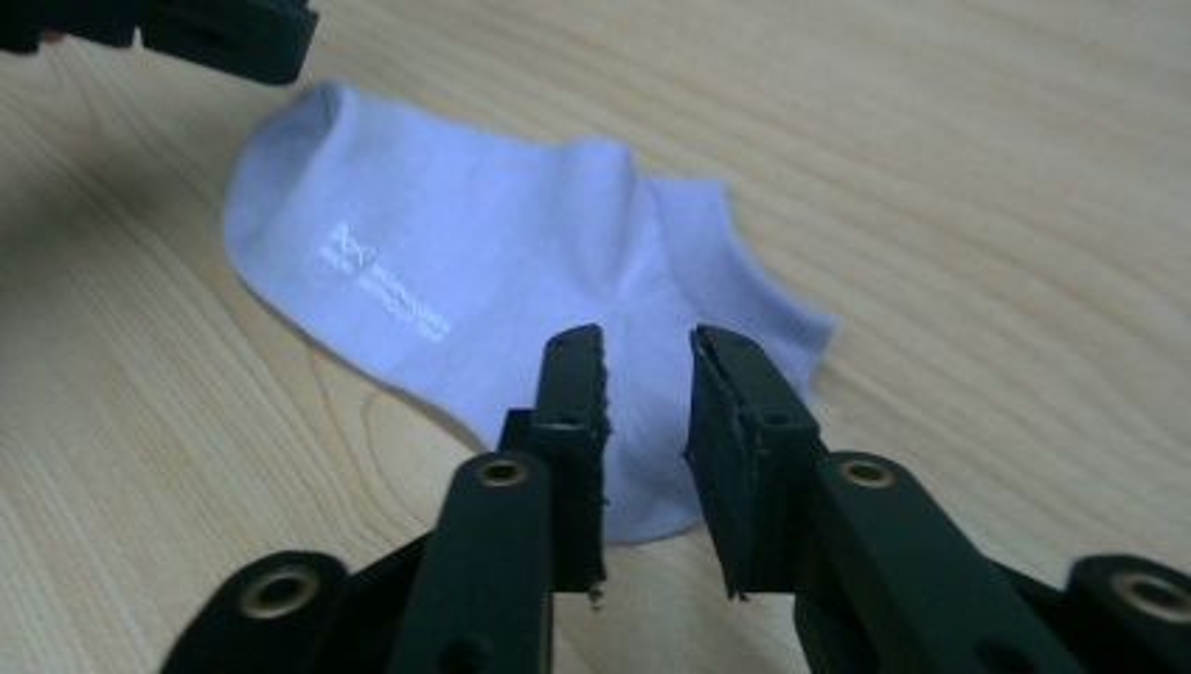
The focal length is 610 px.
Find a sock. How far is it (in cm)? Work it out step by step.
Location: (439, 240)
Edges: (434, 403), (614, 142)
Apparent size = sqrt((614 - 434)^2 + (403 - 142)^2) = 317 px
Real size: about 8.0 cm
Depth = focal length * real size / apparent size = 610 * 8.0 / 317 = 15.4 cm
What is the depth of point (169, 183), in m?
0.198
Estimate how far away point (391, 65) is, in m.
0.218
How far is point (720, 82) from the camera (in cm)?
19.1
